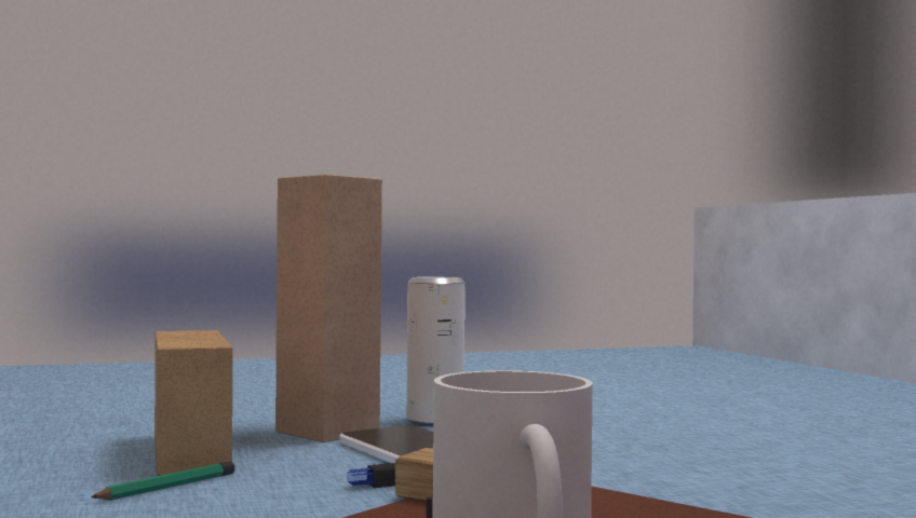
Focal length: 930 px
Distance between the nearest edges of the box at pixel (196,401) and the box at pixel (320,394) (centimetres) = 4.9
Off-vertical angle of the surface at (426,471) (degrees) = 0
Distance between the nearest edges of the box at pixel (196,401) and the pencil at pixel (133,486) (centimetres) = 0.5
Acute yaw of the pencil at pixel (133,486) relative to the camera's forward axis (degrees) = 40
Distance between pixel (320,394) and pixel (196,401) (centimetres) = 13.2
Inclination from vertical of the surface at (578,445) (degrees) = 0
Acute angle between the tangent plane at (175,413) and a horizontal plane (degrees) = 90
